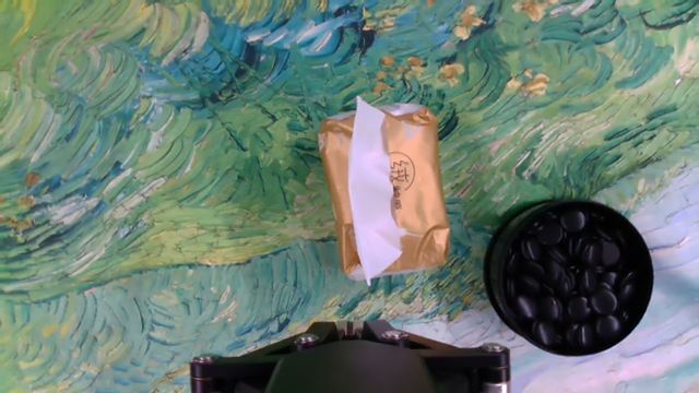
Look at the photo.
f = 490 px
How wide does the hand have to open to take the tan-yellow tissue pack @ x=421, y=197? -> About 3.5 inches
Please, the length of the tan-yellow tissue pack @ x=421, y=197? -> About 5.3 inches
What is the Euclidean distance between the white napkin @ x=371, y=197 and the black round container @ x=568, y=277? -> About 7.1 inches
